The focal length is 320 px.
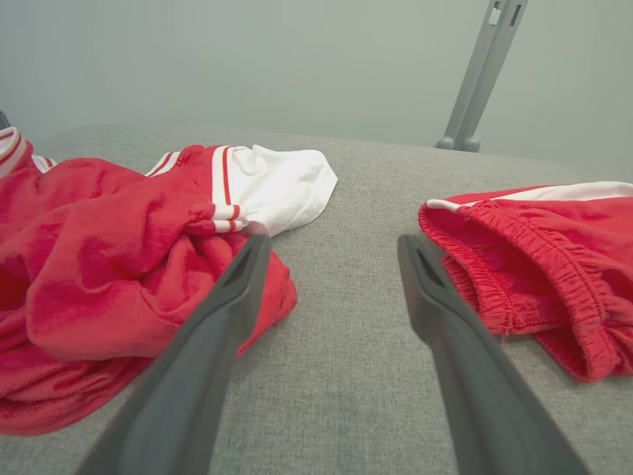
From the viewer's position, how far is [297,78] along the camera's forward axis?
1.835 feet

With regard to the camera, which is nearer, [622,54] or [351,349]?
[351,349]

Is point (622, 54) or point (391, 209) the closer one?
point (391, 209)

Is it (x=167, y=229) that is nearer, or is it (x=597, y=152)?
(x=167, y=229)

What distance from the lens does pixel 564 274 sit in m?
0.152

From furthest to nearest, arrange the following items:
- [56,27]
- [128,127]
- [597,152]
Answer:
[597,152] > [56,27] > [128,127]

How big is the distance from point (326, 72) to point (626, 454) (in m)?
0.585

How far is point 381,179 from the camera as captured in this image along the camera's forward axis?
29.3 cm

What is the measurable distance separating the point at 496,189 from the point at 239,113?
478 mm

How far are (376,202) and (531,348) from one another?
0.145 meters

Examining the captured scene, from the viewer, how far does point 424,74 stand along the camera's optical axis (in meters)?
0.561

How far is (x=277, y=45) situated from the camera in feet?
1.708

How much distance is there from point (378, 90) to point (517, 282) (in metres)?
0.499

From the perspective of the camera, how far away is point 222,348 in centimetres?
7.3

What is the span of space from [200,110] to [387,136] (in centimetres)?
36.7

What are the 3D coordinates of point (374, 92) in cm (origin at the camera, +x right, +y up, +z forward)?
(10.8, 26.8, 58.1)

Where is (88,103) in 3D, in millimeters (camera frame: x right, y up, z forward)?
(-416, 245, 576)

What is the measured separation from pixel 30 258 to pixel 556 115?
822mm

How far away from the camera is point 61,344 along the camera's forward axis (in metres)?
0.122

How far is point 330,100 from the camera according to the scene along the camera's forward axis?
59.0cm

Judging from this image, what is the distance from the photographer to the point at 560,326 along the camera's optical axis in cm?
17.3

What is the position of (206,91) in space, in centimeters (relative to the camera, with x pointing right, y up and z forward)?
(-19.6, 26.3, 57.0)

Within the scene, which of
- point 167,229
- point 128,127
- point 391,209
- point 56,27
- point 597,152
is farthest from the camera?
point 597,152
